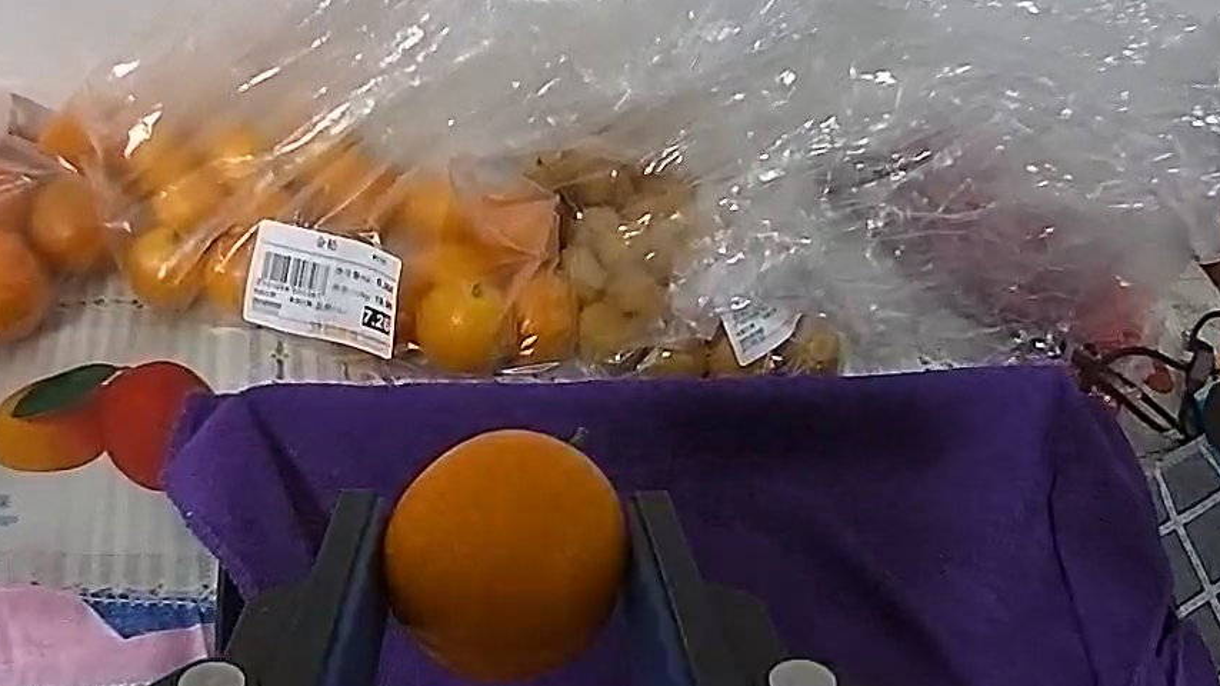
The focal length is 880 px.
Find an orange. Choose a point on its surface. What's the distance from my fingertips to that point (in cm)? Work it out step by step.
Where the fingertips would meet: at (501, 523), depth ~ 13.1 cm
Orange: at (505, 549), depth ~ 10.0 cm
Forward = object depth - fingertip depth = 10.0 - 13.1 = -3.1 cm
Right of the fingertips ~ 0.0 cm
Down from the fingertips ~ -0.5 cm
Distance = sqrt(forward**2 + right**2 + down**2) = sqrt((-3.1)**2 + 0.0**2 + (-0.5)**2) = 3.1 cm
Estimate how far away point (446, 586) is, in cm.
9.9
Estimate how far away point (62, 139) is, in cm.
31.4
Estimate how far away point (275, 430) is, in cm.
24.9
